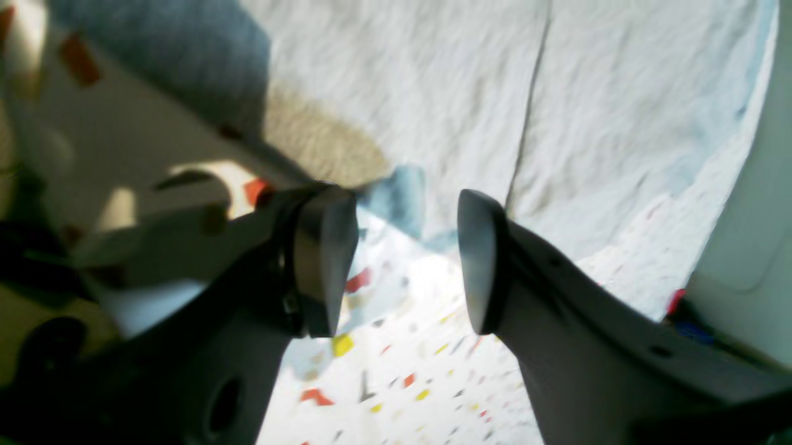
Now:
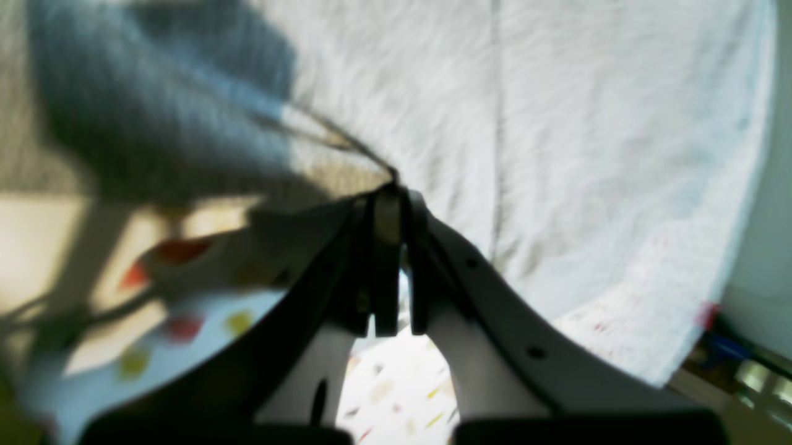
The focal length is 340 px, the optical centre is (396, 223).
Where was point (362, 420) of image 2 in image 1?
[374, 334]
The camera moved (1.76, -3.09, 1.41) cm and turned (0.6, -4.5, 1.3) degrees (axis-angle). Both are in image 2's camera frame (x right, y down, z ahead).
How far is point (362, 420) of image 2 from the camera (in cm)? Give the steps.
In image 1: (374, 334)
Lens distortion: small
With the camera's turn undone = (374, 334) rotated by (-0.6, 4.5, -1.3) degrees = (403, 338)
Disparity in y = 338 - 420 = -82 px
Pixels from centre = 338 - 223 = 115 px
Depth = (focal length * move down - pixels from centre * move ahead) / disparity = (340 * (-3.09) - 115 * 1.41) / (-82) = (-1050.6 - 162.15) / (-82) = -1212.75 / (-82) = 14.8 cm
